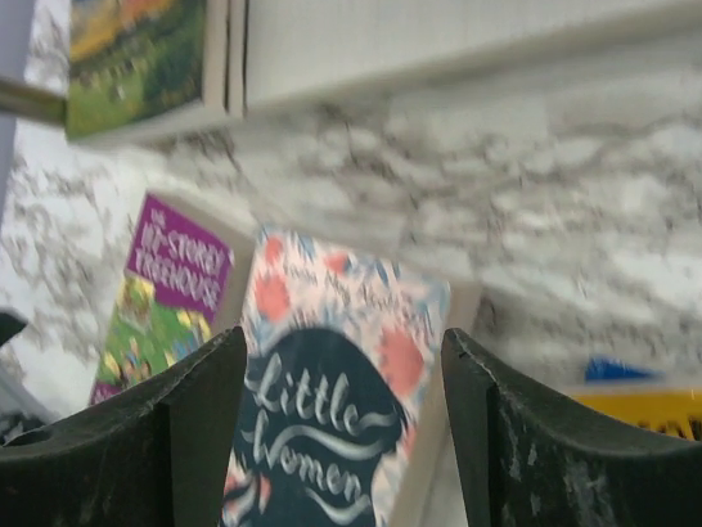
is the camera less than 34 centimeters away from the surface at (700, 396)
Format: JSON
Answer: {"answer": true}
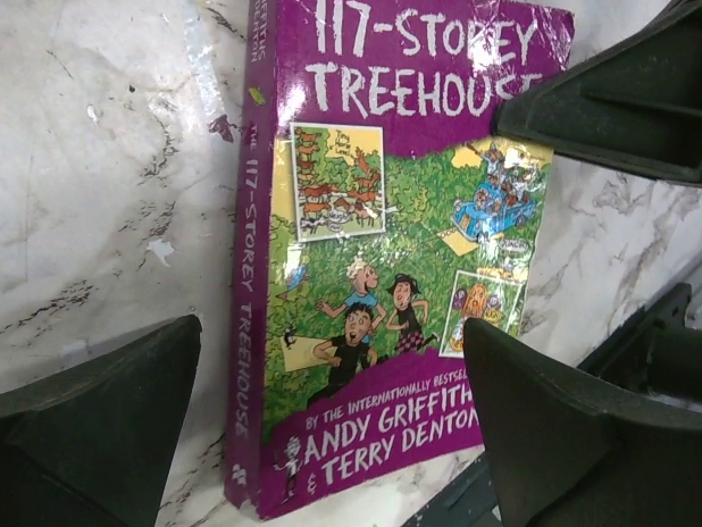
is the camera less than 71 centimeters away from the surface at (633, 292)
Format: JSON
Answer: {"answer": true}
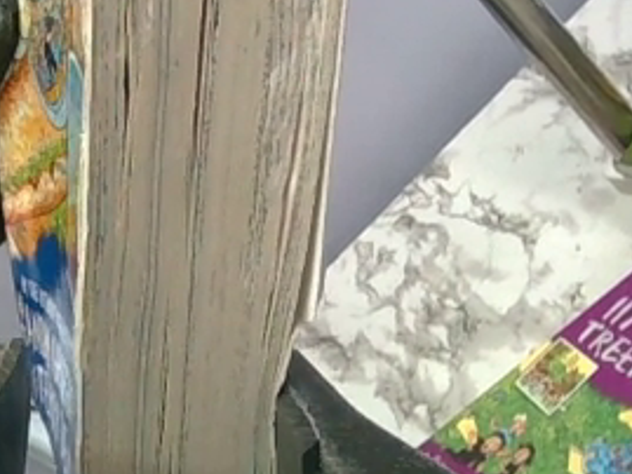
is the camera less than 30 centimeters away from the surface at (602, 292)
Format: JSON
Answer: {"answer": false}
